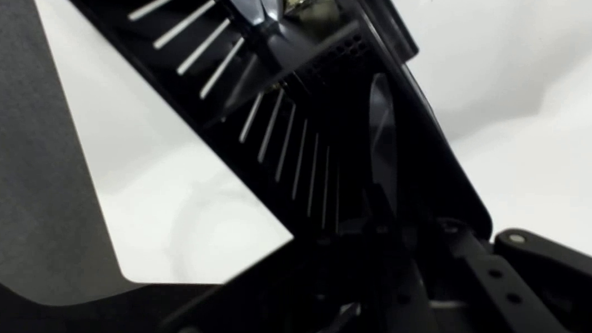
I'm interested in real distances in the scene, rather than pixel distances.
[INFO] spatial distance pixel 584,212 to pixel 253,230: 22.7 centimetres
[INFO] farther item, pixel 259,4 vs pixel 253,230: Pixel 253,230
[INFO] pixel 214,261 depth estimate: 30.8 centimetres
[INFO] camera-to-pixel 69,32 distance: 22.4 centimetres
